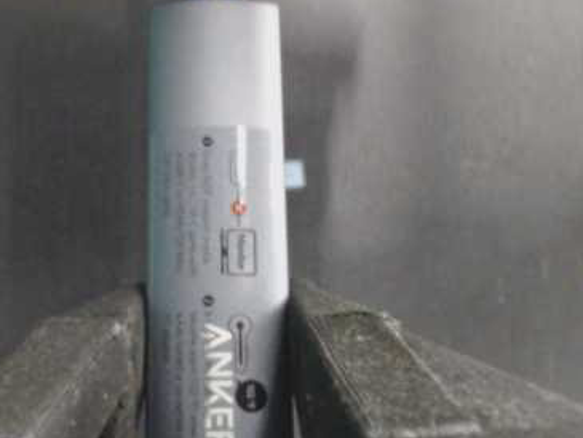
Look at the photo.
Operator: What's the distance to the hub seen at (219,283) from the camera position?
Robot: 15.1 centimeters.
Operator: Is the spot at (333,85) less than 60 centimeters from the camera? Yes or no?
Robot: Yes.
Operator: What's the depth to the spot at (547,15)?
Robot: 27.7 centimeters.
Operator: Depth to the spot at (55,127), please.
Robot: 26.1 centimeters.
